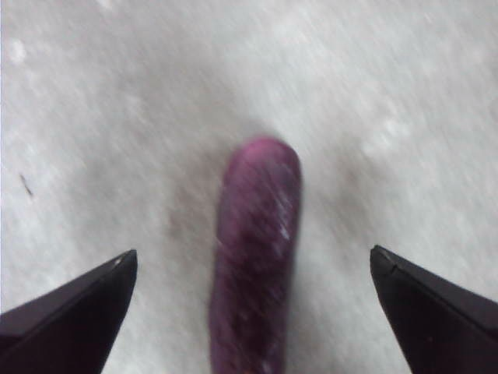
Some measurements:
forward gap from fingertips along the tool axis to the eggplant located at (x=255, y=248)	2.6 centimeters
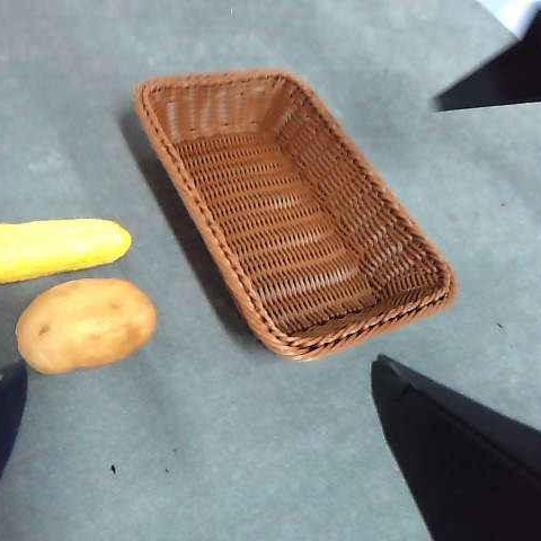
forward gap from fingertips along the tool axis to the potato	17.9 centimeters
